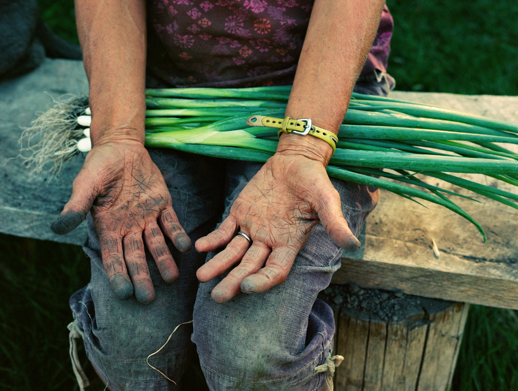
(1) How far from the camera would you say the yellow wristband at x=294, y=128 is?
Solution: 587mm
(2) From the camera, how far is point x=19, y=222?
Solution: 788mm
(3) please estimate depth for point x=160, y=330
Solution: 573mm
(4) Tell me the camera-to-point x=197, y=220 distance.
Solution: 653mm
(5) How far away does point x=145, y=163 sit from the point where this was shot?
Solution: 633mm
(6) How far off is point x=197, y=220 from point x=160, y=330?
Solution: 140mm
